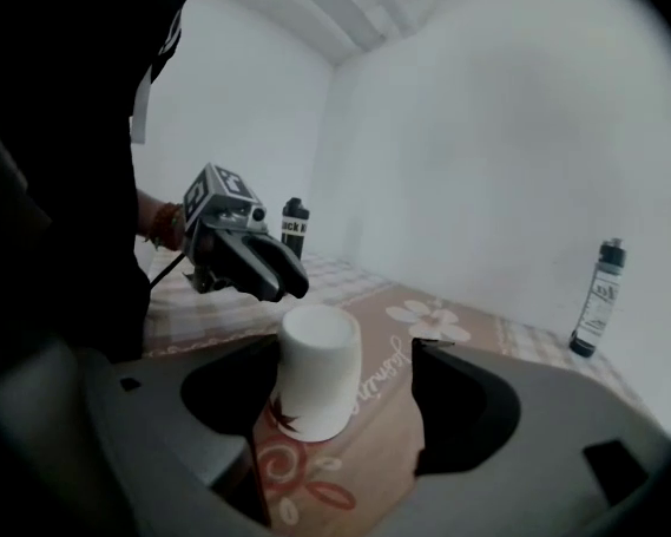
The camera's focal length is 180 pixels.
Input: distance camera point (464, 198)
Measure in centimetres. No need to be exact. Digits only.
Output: 40
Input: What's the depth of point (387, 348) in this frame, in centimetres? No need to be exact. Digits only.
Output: 24
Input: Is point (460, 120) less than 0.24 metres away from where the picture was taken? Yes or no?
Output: No.
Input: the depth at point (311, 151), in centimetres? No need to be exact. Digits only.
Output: 72
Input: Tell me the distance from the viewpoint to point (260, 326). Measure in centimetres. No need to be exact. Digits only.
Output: 25
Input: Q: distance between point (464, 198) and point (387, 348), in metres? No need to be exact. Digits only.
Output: 0.44
